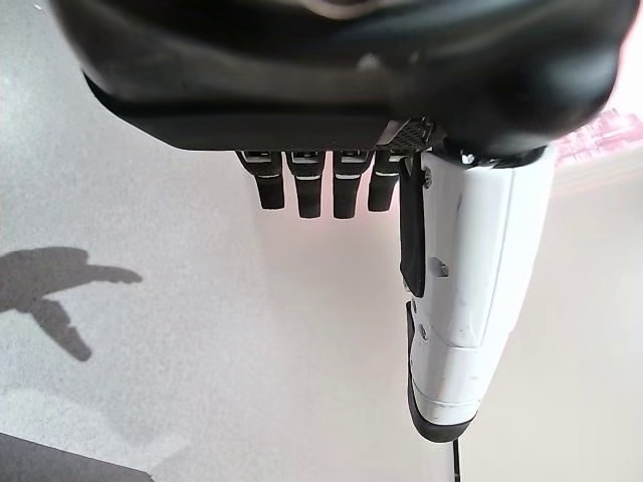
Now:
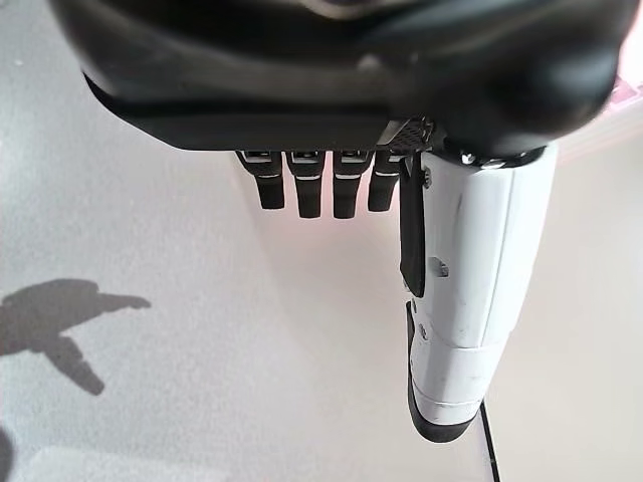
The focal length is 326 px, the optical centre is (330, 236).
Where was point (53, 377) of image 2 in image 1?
[38, 338]
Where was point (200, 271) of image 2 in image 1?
[191, 252]
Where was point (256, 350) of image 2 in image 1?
[241, 335]
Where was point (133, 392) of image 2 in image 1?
[115, 361]
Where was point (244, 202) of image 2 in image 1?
[243, 188]
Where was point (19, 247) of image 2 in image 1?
[14, 210]
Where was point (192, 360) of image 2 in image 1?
[176, 337]
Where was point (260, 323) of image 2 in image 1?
[248, 309]
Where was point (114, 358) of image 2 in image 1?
[98, 327]
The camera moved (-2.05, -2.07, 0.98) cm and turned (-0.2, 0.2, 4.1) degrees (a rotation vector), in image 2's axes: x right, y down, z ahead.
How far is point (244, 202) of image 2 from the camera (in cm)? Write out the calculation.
In image 1: (243, 188)
Lens distortion: small
Corrected for the turn = (243, 188) rotated by (0.2, -0.2, -4.1) degrees = (238, 193)
Shift in y = 193 - 202 = -9 px, too small to triangulate
Depth ≈ 81.0 cm
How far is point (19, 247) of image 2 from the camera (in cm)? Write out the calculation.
In image 1: (14, 210)
Lens distortion: small
Corrected for the turn = (14, 210) rotated by (0.2, -0.2, -4.1) degrees = (11, 232)
Shift in y = 232 - 247 = -15 px
Pixels from centre = 232 - 236 = -4 px
Depth = (focal length * move down - pixels from centre * move ahead) / shift = (326 * (-2.07) - (-4) * 0.98) / (-15) = (-674.82 - (-3.92)) / (-15) = -670.9 / (-15) = 44.7 cm
